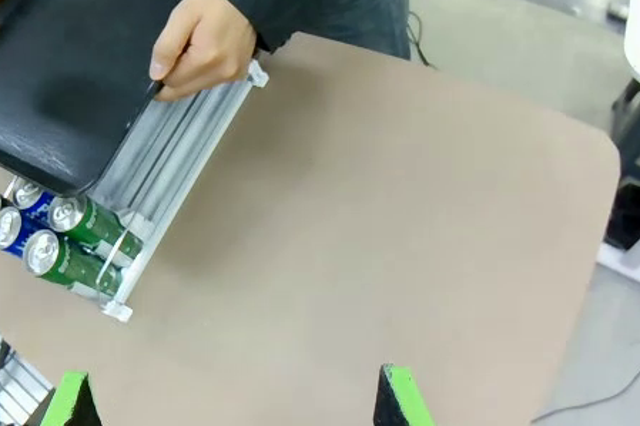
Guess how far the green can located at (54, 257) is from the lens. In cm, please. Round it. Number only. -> 53
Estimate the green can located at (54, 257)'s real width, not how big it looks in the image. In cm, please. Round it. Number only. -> 5
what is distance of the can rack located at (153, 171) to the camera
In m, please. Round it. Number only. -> 0.70
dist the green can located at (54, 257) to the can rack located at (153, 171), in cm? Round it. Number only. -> 21
